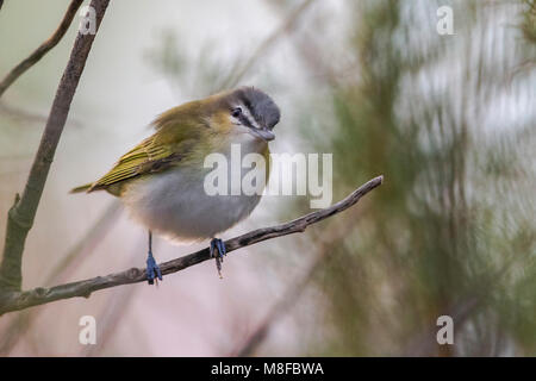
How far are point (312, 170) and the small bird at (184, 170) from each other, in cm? It comes to 7.8 centimeters.
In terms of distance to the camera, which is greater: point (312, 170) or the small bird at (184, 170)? I think the small bird at (184, 170).
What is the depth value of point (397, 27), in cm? Somewhere near 32.8 centimeters.
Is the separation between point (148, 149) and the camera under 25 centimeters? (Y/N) N.
